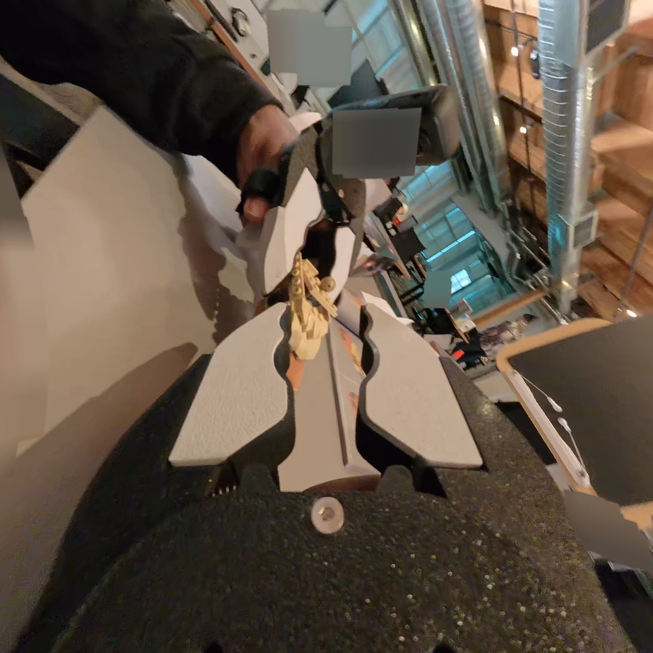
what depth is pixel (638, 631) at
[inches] Approximately 57.6 in
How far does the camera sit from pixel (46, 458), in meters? Approximately 0.100 m
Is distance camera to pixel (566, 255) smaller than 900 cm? Yes
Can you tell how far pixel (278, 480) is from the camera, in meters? Approximately 0.174 m
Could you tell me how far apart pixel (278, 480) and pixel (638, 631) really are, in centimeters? Approximately 262.3 cm
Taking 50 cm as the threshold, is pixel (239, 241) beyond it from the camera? No
